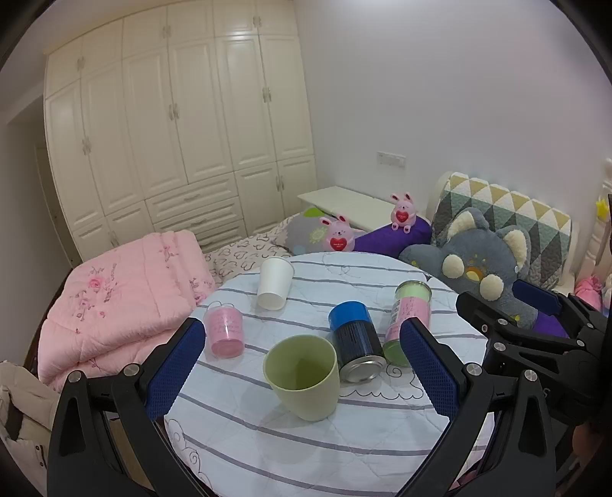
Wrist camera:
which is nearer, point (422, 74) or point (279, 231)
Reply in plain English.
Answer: Point (422, 74).
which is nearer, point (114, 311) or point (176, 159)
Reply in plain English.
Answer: Point (114, 311).
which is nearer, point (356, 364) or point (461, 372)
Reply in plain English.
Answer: Point (461, 372).
